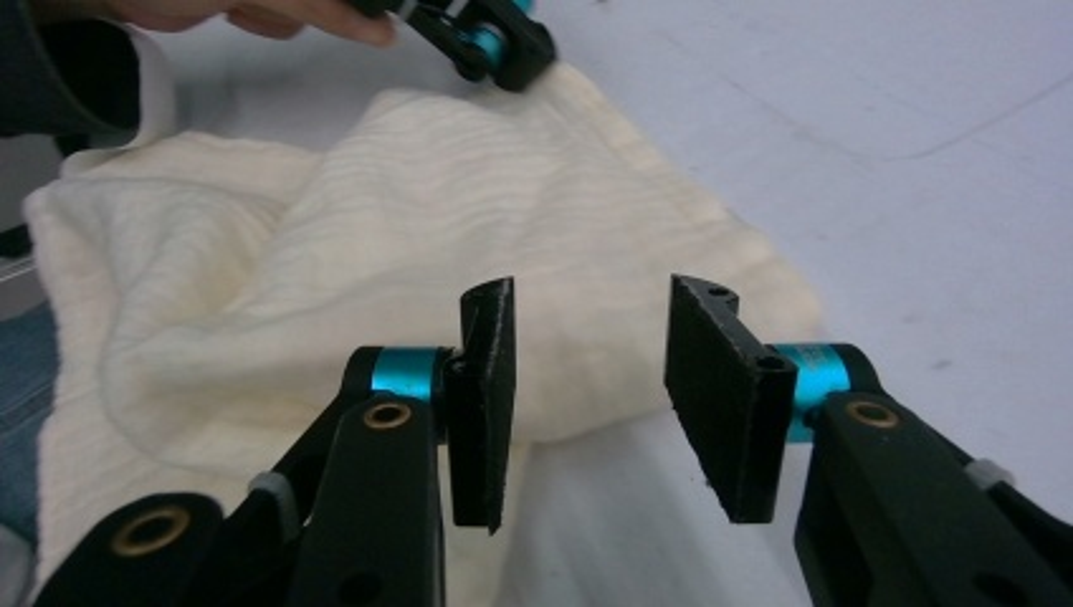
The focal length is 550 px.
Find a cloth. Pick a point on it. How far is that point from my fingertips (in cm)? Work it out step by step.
Where the fingertips would meet: at (579, 335), depth ≈ 11.2 cm
Cloth: at (535, 190), depth ≈ 18.2 cm
Forward = object depth − fingertip depth = 18.2 − 11.2 = 7.0 cm
Right of the fingertips ≈ -0.9 cm
Down from the fingertips ≈ -4.3 cm
Straight-line distance = √(forward² + right² + down²) = √(7.0² + (-0.9)² + (-4.3)²) = 8.3 cm
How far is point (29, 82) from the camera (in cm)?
21.1
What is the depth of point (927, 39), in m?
0.215
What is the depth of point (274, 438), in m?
0.135
